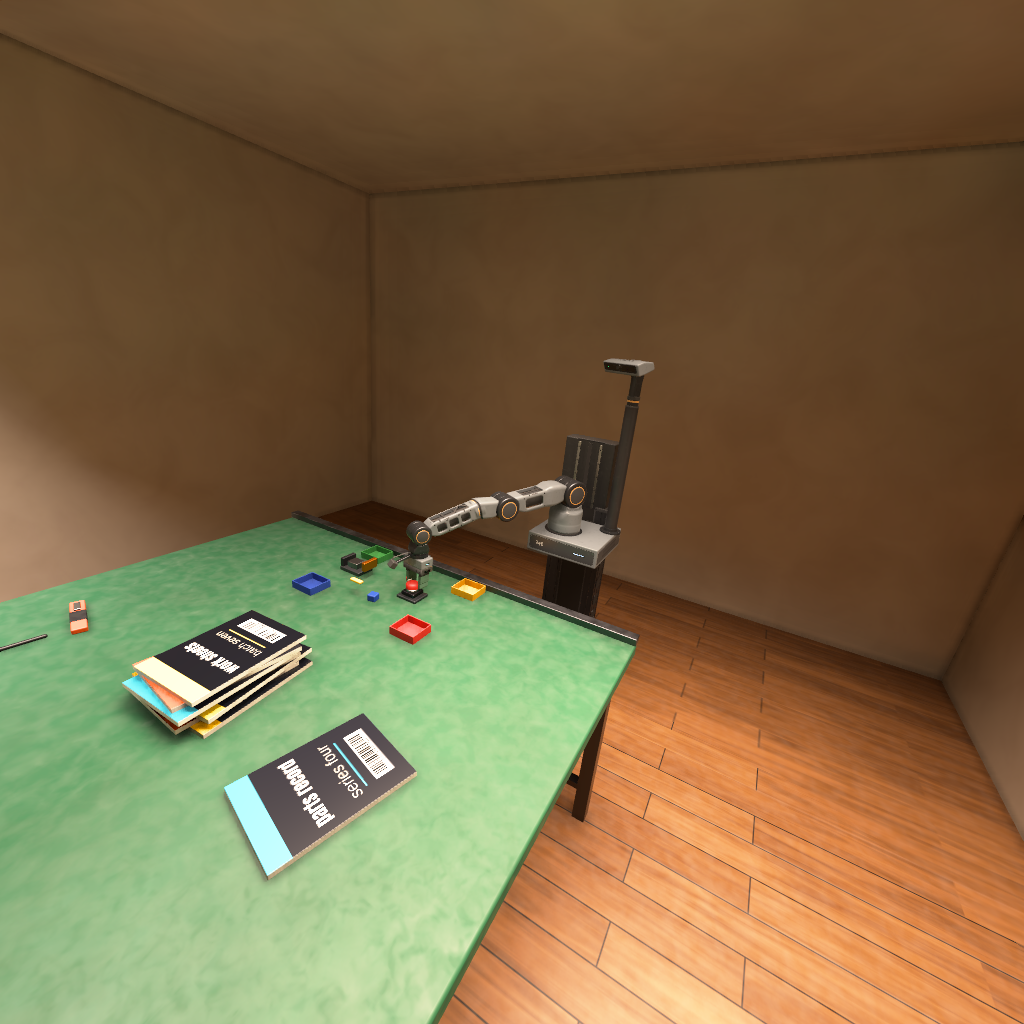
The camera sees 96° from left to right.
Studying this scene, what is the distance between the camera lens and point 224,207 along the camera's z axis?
9.665 ft

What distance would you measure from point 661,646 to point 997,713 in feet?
4.95

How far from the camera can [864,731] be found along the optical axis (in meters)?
2.28

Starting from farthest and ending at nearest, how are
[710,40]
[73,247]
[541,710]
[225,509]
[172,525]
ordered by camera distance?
[225,509]
[172,525]
[73,247]
[710,40]
[541,710]

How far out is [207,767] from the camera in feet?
3.13

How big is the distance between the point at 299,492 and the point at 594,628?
324.2 cm

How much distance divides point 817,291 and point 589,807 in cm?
285.5

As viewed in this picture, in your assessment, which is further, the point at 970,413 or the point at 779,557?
the point at 779,557

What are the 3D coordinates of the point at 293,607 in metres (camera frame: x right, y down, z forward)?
(-0.722, 0.316, 1.525)

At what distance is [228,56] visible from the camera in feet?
6.68

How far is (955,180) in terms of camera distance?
2.21 metres

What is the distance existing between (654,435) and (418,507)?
2320mm

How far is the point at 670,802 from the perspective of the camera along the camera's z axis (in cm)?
180.8

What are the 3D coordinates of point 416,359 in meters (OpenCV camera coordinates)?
(-0.833, -1.331, 4.026)

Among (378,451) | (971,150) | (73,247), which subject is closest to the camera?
(971,150)

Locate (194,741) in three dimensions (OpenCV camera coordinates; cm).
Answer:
(-69.5, 50.3, 101.0)

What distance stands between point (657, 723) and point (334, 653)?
1.60 metres

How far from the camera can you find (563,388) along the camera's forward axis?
343.2cm

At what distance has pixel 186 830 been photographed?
2.738 ft

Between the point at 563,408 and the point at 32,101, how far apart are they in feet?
10.35

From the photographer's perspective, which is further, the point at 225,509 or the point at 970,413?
the point at 225,509

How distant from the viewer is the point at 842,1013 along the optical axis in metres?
1.25
